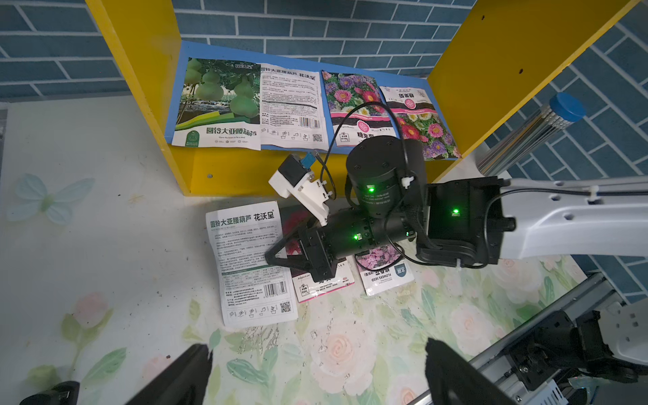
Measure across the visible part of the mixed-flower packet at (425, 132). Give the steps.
Real span ≈ 16.8 cm
Endpoints: (398, 87), (441, 158)
Span in the image = sqrt((441 - 398)^2 + (158 - 87)^2) = 83 px
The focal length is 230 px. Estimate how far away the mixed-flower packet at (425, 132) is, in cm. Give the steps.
Depth = focal length * real span / span in the image = 230 * 16.8 / 83 = 46.6 cm
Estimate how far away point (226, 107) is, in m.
0.333
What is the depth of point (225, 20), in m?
0.467
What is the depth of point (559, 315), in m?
0.478
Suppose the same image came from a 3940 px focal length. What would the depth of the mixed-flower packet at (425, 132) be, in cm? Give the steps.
Depth = focal length * real span / span in the image = 3940 * 16.8 / 83 = 797.5 cm
